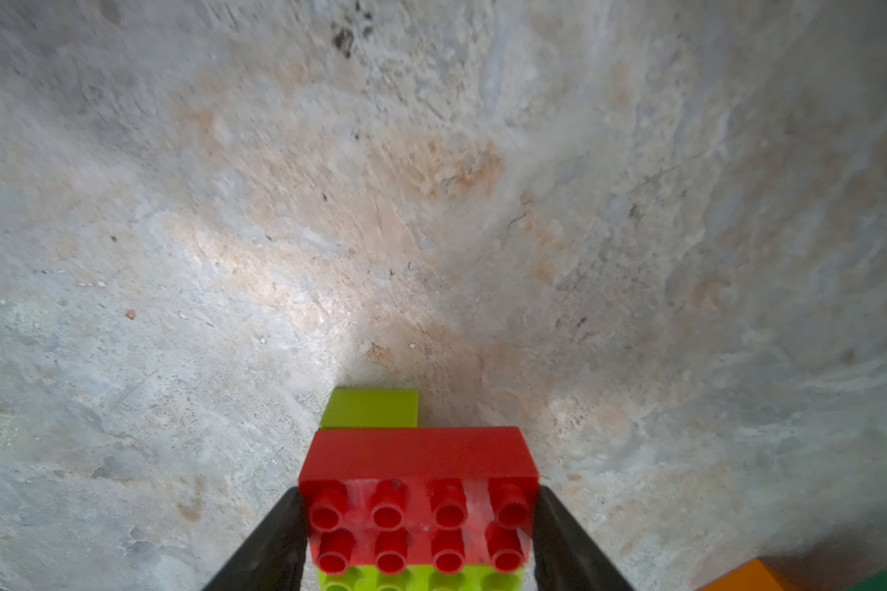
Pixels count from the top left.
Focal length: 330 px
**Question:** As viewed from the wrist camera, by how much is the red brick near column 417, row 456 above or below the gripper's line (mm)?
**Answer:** Up by 16 mm

